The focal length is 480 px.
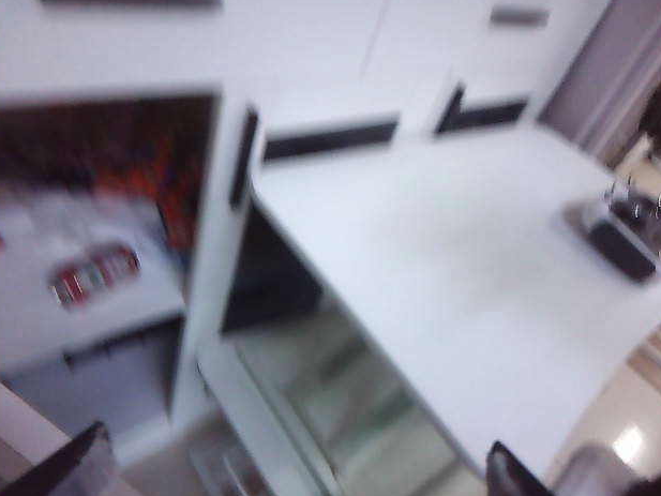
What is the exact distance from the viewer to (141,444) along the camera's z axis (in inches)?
41.30

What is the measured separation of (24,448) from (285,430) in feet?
2.006

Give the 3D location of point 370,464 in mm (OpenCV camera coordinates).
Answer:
(64, 351, 786)

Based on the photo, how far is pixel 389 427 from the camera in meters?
0.744

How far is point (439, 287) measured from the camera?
55.4 cm

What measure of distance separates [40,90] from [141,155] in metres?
0.444

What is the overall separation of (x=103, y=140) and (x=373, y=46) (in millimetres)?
507

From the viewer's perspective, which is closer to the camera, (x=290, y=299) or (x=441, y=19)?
(x=441, y=19)

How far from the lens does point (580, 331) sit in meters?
0.568

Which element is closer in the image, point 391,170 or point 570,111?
point 391,170

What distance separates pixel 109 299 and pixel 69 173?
0.892 ft

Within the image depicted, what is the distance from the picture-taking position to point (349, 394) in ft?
2.786

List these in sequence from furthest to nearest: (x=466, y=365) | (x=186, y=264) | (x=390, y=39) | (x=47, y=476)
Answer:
(x=186, y=264) → (x=390, y=39) → (x=466, y=365) → (x=47, y=476)

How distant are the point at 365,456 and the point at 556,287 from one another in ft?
1.349

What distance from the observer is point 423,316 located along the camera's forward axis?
513 millimetres

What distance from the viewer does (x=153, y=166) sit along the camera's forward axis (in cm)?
83.8

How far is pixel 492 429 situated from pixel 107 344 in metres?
0.956

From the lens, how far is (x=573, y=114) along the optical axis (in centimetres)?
102.0

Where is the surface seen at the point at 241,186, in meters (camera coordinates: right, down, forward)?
(-0.115, -0.079, 0.634)

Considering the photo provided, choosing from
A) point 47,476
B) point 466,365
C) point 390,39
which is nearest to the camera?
point 47,476

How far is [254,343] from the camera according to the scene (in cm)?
89.1

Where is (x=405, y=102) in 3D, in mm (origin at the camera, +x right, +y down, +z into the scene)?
(113, -220, 734)

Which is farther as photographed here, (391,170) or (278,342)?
(278,342)
